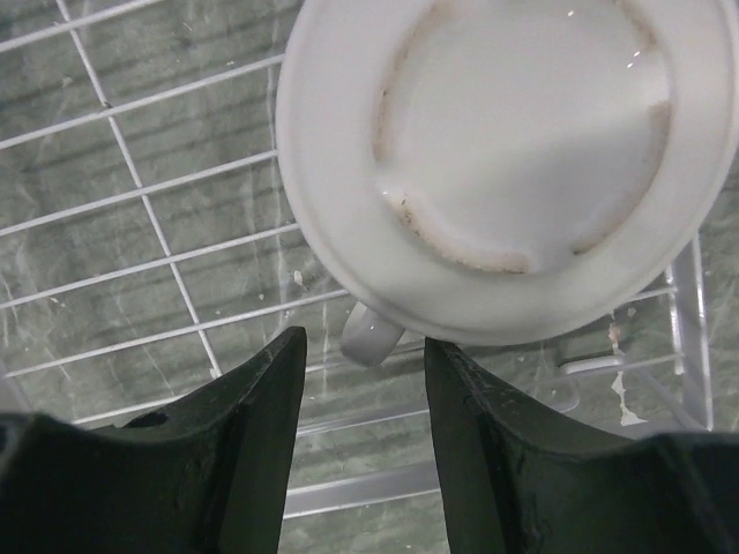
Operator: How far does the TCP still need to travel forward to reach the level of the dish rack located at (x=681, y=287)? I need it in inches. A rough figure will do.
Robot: 2
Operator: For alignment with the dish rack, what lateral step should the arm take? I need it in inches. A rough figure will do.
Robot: 6 to the right
